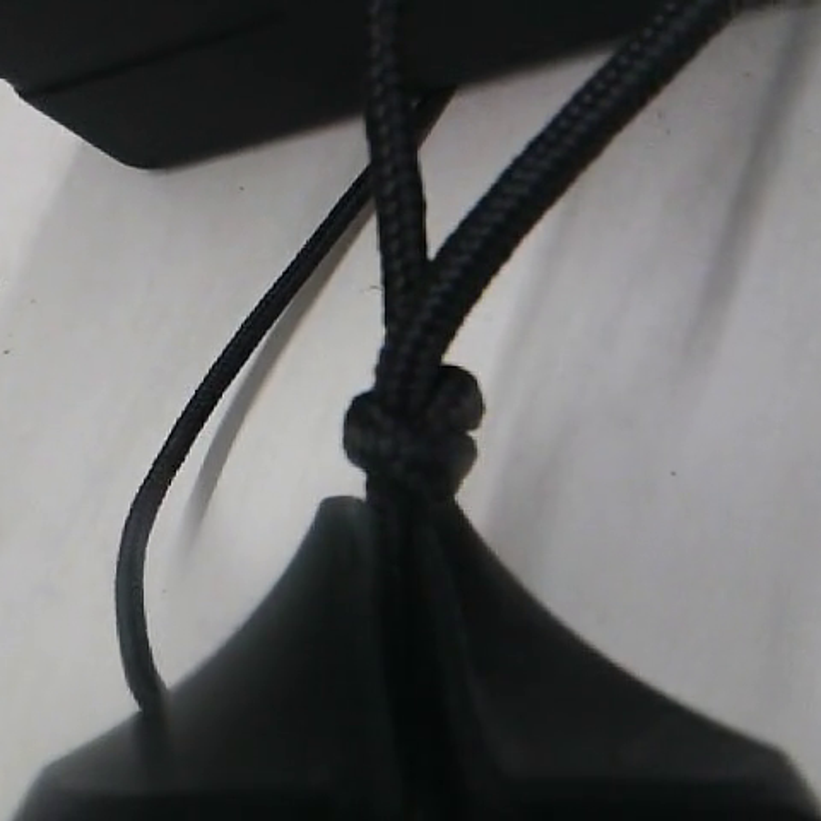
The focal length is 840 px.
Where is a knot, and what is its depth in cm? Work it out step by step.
Location: (421, 452)
Edge pixels: (356, 400), (474, 445)
Span in the image = sqrt((474 - 356)^2 + (445 - 400)^2) = 126 px
Real span: about 1.9 cm
Depth = focal length * real span / span in the image = 840 * 1.9 / 126 = 12.7 cm
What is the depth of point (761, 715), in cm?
21.4
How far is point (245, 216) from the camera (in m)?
0.274
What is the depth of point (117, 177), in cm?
28.9
